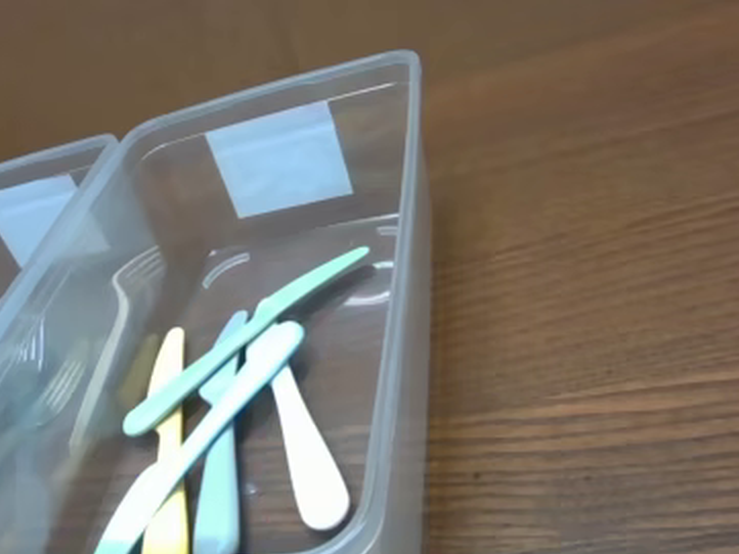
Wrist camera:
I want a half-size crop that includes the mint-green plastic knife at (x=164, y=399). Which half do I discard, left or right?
right
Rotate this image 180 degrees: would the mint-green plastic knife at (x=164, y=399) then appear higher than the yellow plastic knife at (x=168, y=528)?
no
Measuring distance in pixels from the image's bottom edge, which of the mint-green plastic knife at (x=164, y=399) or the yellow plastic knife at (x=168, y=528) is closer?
the yellow plastic knife
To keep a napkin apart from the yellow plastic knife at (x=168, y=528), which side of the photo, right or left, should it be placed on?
right
